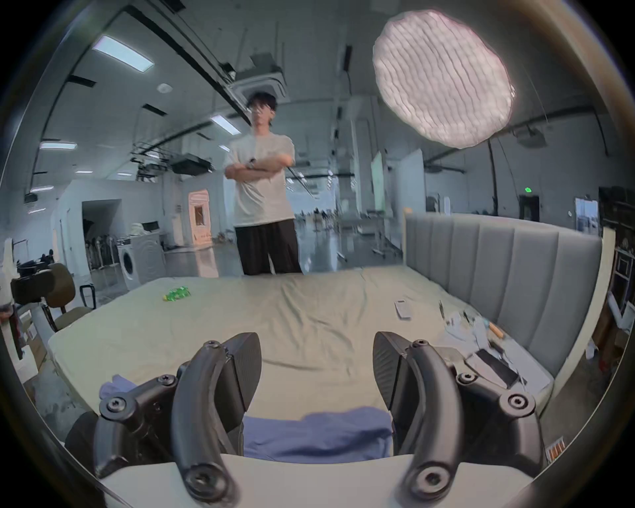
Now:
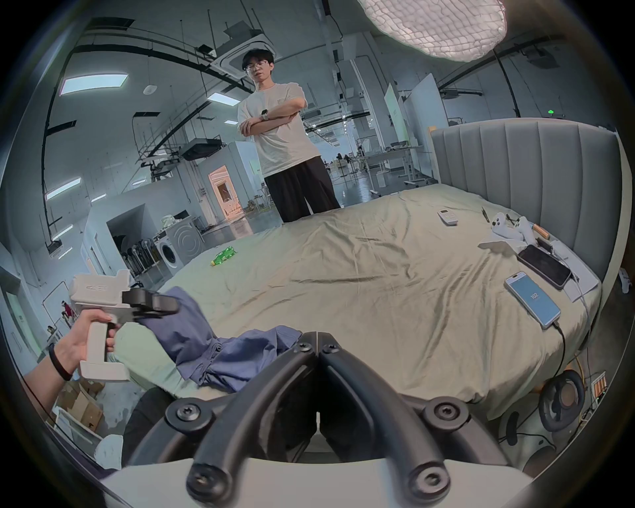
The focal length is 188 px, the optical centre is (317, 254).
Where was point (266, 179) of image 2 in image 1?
[236, 228]
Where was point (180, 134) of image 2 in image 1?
[176, 143]
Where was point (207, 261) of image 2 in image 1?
[160, 293]
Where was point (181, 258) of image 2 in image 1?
[138, 272]
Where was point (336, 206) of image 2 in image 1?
[298, 270]
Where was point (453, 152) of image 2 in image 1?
[423, 239]
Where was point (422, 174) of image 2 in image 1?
[391, 244]
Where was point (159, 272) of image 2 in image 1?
[115, 274]
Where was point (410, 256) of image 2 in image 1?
[355, 351]
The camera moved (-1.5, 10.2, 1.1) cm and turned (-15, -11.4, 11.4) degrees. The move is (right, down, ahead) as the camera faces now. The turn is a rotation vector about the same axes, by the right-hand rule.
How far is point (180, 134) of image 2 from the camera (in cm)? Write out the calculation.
Match in image 1: (176, 143)
Lens distortion: too large to triangulate
Depth by eye ≈ 505.3 cm
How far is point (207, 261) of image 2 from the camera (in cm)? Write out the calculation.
Match in image 1: (160, 293)
Lens distortion: too large to triangulate
Depth by eye ≈ 113.5 cm
